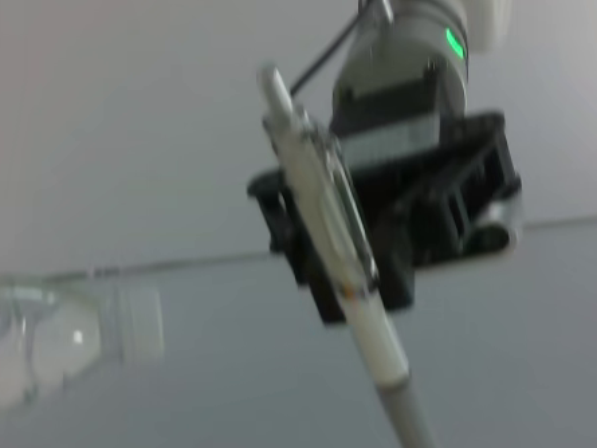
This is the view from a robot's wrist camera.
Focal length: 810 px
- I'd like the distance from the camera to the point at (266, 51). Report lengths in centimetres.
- Roughly 83.9 centimetres from the viewpoint.
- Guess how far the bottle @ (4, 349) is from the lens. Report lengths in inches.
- 13.1 inches, roughly.
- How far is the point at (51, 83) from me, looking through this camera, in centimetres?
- I'd say 80.8 centimetres.
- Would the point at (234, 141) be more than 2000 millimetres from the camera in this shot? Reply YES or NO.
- NO
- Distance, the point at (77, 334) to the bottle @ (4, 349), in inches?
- approx 1.2 inches
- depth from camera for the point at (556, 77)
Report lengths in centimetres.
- It's roughly 92.4 centimetres from the lens.
